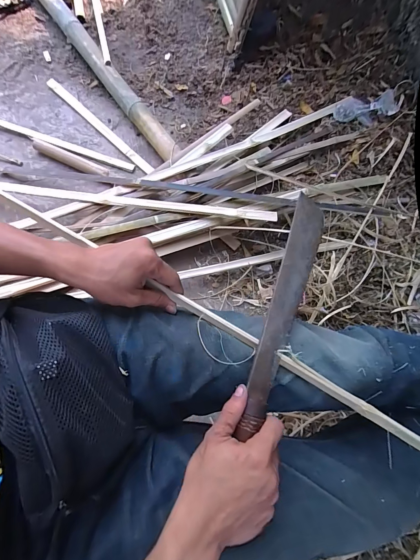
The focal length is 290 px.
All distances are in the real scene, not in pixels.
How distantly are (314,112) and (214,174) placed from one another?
35.5cm

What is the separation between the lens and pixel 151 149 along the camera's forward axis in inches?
35.17

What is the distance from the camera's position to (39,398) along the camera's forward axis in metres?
0.261

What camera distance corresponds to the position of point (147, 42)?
103.2 cm

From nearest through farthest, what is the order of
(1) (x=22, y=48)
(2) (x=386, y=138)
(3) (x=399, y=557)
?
(3) (x=399, y=557), (2) (x=386, y=138), (1) (x=22, y=48)

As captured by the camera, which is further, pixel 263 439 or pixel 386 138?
pixel 386 138

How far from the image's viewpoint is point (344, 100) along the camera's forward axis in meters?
0.844

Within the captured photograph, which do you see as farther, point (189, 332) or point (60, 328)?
point (189, 332)

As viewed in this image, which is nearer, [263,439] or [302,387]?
[263,439]

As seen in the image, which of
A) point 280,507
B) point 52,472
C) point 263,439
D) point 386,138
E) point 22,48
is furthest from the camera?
point 22,48

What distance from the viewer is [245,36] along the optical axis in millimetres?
905

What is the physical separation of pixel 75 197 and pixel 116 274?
52.6 centimetres

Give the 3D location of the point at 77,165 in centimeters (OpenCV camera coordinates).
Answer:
(-38.6, -33.5, 85.7)

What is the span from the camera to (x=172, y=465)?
35.4cm

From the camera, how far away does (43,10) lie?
1.082m

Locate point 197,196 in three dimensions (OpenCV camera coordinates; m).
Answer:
(-0.032, -0.217, 0.761)

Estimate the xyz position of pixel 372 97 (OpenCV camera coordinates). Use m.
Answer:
(0.476, -0.533, 0.857)

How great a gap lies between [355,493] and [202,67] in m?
1.154

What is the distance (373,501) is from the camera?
14.03 inches

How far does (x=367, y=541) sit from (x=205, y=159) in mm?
811

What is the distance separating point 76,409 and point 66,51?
1266 mm

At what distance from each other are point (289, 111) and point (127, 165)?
507 mm

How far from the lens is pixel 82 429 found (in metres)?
0.278
